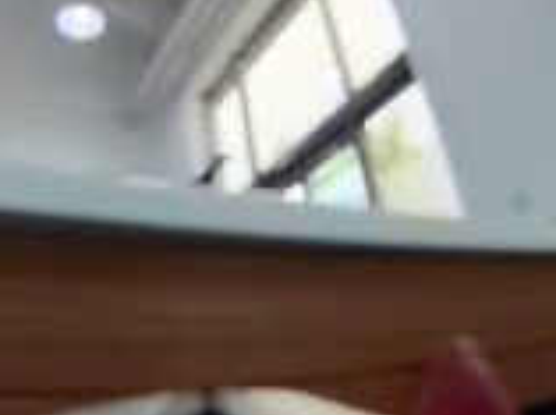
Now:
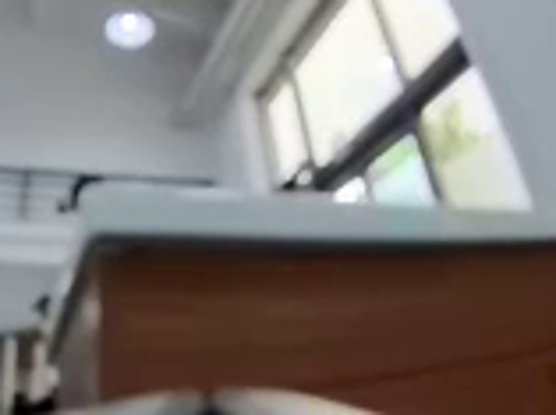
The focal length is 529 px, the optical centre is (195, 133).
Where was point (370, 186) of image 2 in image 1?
[308, 192]
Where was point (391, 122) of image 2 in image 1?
[334, 131]
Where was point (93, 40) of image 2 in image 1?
[43, 30]
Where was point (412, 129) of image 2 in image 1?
[354, 139]
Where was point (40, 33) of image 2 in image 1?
out of view
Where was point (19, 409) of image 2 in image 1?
out of view
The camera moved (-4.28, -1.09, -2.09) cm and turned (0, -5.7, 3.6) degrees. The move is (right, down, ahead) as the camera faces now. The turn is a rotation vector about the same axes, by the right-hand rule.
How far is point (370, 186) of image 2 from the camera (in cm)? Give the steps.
Match in image 1: (308, 192)
Lens distortion: small
Corrected for the turn = (308, 192) rotated by (0, 5.7, -3.6) degrees = (368, 185)
Shift in x = 368 - 370 = -2 px, too small to triangulate
Estimated depth ≈ 469.1 cm
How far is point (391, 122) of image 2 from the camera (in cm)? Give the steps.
Match in image 1: (334, 131)
Lens distortion: too large to triangulate
Estimated depth ≈ 436.0 cm
